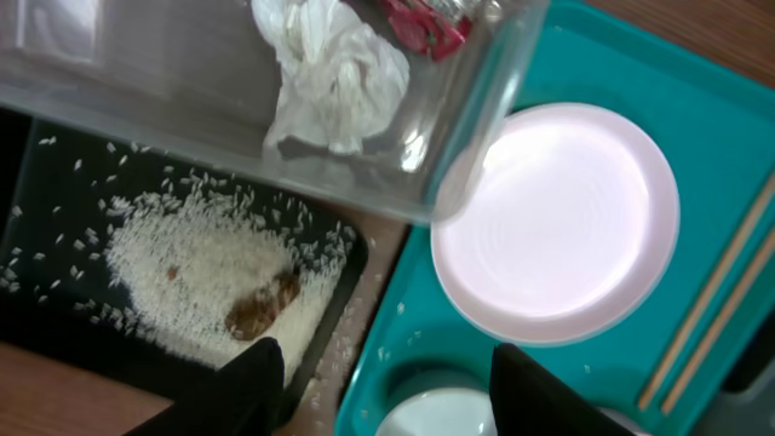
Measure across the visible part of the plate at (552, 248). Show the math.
Real span ≈ 18.6 cm
Opposite edges: (490, 332), (634, 125)
Span in the image = sqrt((634 - 490)^2 + (332 - 125)^2) = 252 px
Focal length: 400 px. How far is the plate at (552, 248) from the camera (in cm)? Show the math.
Distance from the camera = focal length * real span / span in the image = 400 * 18.6 / 252 = 29.5 cm
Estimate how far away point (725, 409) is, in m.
0.336
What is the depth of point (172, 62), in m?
0.274
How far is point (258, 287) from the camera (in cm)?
31.0
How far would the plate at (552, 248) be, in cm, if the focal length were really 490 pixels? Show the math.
Distance from the camera = focal length * real span / span in the image = 490 * 18.6 / 252 = 36.2 cm
